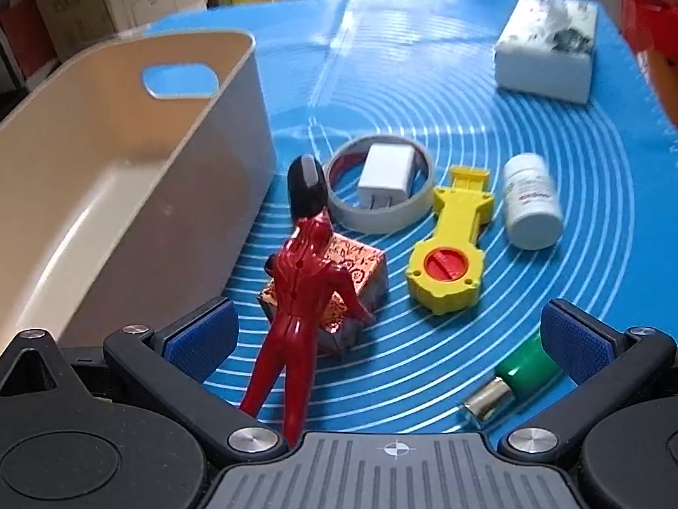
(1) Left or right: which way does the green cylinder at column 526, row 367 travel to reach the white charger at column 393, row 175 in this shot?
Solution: left
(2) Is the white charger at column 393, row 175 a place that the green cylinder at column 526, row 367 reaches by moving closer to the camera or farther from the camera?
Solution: farther
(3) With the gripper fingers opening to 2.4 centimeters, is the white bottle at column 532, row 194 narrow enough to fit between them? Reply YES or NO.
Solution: NO
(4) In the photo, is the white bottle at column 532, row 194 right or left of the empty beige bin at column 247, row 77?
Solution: right
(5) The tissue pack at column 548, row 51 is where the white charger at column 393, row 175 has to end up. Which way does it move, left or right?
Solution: right
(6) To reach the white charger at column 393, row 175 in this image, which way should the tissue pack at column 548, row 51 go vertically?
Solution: down
